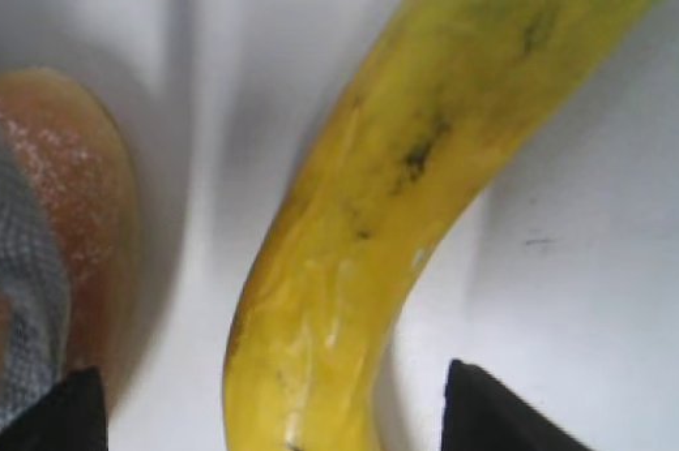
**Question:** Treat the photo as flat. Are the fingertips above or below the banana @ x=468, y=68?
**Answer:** Below.

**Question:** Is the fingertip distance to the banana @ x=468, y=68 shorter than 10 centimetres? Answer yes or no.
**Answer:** Yes.

